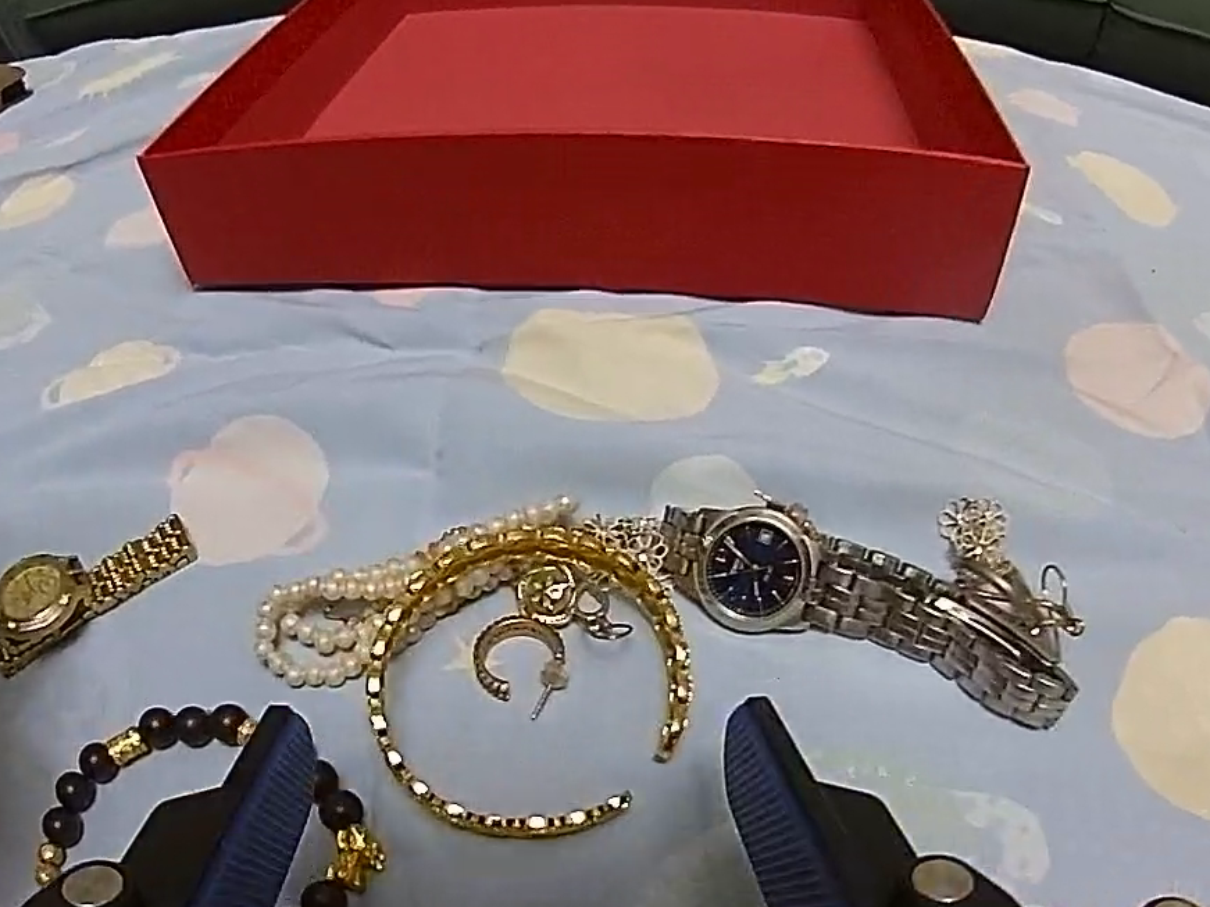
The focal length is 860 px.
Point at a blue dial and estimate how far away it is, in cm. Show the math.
Location: (756, 563)
Edge pixels: (719, 534), (791, 606)
Span in pixels = √((791 - 719)² + (606 - 534)²) = 102 px
Actual span ≈ 2.0 cm
Distance from the camera = focal length · actual span / span in pixels = 860 · 2.0 / 102 = 16.9 cm
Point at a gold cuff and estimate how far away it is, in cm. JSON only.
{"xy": [516, 545], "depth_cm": 16.9}
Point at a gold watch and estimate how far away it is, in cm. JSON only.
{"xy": [38, 607], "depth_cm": 16.7}
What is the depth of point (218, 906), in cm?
7.9
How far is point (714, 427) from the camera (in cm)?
18.7
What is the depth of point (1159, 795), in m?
0.12
